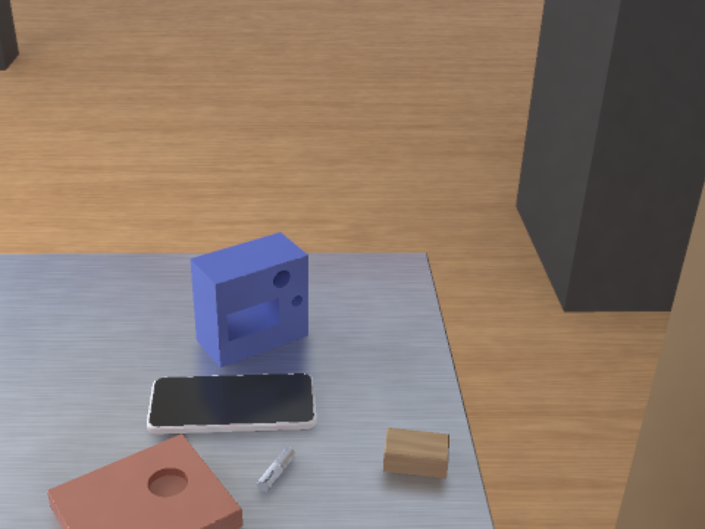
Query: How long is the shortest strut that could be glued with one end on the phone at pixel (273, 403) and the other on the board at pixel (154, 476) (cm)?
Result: approx. 2 cm
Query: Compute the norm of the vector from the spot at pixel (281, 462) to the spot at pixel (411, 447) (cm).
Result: approx. 11 cm
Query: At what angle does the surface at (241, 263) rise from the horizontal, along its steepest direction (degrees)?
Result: approx. 0°
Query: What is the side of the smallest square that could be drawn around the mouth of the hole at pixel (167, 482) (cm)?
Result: approx. 3 cm
